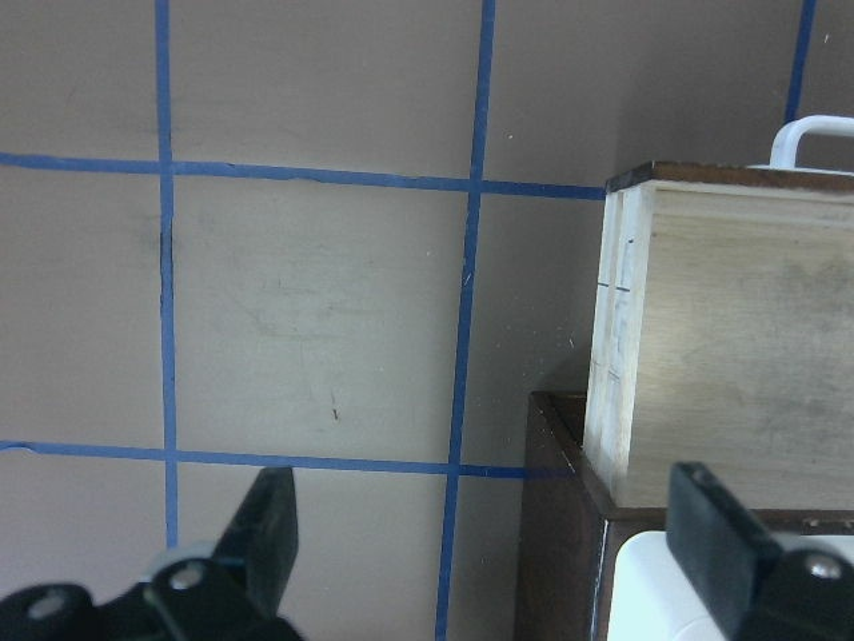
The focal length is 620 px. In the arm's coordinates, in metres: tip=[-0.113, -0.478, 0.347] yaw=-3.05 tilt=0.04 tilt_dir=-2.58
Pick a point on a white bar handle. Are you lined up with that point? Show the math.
White bar handle: at (829, 126)
Spot straight below the gripper: (445, 287)
Gap right in the picture ≈ 0.207 m
Gap up in the picture ≈ 0.103 m
Picture right, in the arm's axes = (cos(yaw), sin(yaw)) = (cos(-3.05), sin(-3.05)) = (-0.996, -0.091)
Picture up, in the arm's axes = (-sin(yaw), cos(yaw)) = (0.091, -0.996)
Move = gap right * picture right + gap up * picture up = 0.207 * (-0.996, -0.091) + 0.103 * (0.091, -0.996) = (-0.197, -0.121) m
New position = tip + move = (-0.113, -0.478) + (-0.197, -0.121) = (-0.310, -0.599) m
Length of the move = sqrt((-0.197)^2 + (-0.121)^2) = 0.231 m
Lined up (within 0.02 m)? 0.231 >= 0.02, so no
